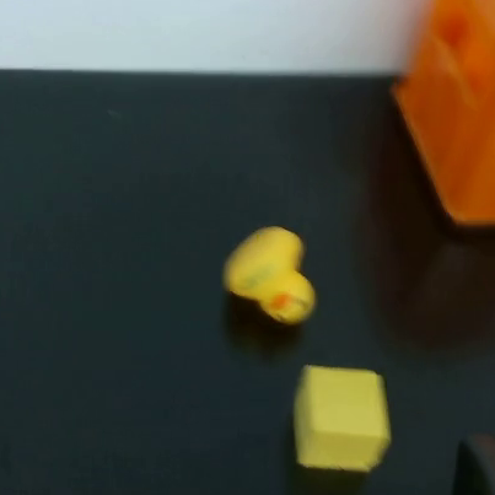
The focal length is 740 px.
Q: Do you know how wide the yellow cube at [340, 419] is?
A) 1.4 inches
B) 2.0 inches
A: B
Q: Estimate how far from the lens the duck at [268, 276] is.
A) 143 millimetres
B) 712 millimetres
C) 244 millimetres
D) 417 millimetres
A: D
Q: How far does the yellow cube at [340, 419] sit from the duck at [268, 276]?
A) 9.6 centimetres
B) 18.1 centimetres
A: A
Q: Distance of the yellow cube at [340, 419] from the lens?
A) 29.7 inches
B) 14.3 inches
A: B
